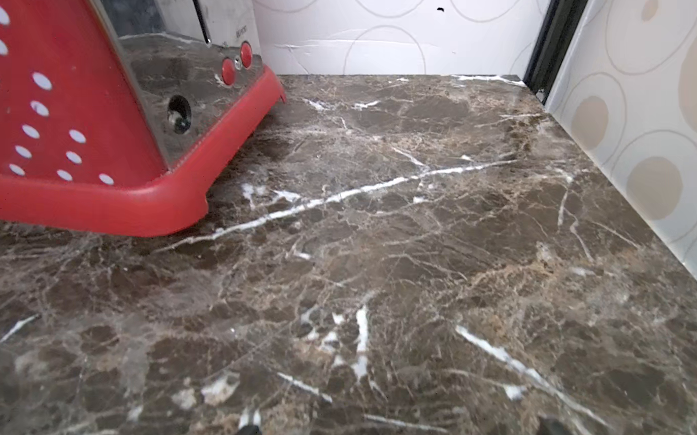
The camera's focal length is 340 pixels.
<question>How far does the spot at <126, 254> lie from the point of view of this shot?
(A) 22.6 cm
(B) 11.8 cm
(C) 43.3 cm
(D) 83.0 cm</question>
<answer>(A)</answer>
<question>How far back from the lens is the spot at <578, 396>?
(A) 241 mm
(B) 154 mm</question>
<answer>(B)</answer>
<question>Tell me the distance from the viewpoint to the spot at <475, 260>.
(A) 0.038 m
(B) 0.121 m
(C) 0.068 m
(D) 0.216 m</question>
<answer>(D)</answer>
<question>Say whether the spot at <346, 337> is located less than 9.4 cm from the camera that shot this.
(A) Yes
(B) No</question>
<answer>(B)</answer>
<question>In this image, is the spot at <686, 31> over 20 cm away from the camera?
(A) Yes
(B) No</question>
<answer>(A)</answer>
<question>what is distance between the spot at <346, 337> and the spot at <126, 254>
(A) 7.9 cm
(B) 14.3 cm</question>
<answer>(B)</answer>
